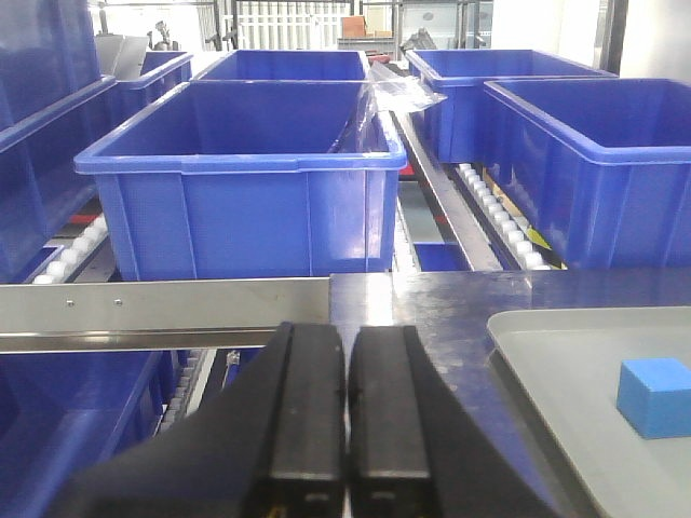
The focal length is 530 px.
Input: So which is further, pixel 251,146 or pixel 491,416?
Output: Looking at pixel 251,146 and pixel 491,416, the one further back is pixel 251,146.
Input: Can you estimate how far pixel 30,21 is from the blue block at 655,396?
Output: The distance separating the blue block at 655,396 and pixel 30,21 is roughly 80.1cm.
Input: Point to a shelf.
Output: 163,308
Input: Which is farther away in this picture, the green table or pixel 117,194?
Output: I can't find the green table in this picture.
